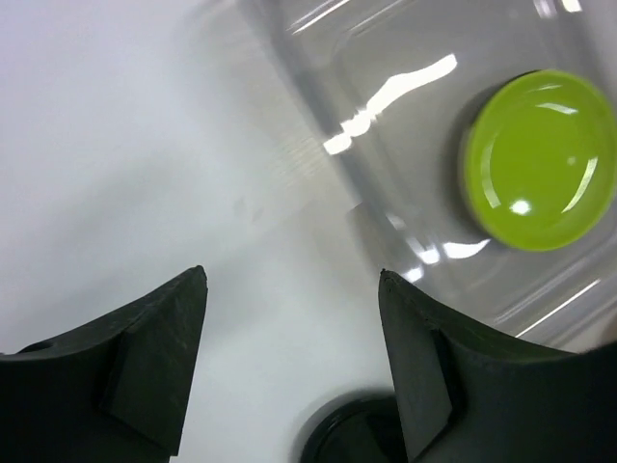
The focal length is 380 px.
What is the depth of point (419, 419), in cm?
9.6
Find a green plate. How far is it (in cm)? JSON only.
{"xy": [538, 169], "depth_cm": 33.4}
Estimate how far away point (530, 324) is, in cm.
37.2
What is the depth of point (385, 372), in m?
0.35
